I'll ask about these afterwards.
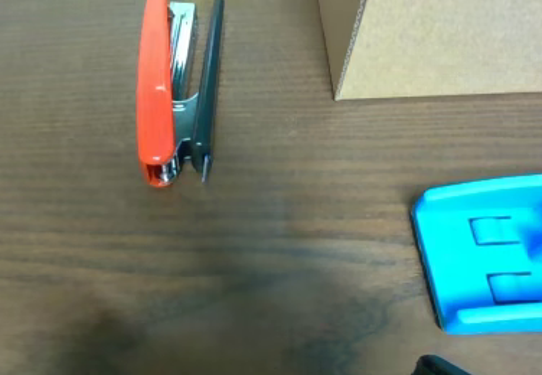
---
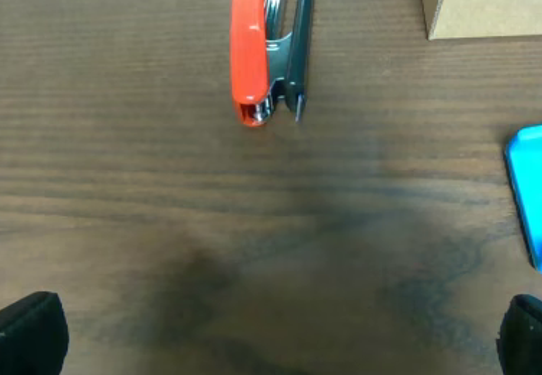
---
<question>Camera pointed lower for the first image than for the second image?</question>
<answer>no</answer>
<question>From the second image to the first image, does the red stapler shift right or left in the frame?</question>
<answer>left</answer>
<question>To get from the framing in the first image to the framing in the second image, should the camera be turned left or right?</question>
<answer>left</answer>
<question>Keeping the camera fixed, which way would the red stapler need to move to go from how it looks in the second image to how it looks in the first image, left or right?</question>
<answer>left</answer>
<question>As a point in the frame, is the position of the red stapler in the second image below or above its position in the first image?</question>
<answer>above</answer>
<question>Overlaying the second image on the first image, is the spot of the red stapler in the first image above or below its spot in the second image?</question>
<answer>below</answer>
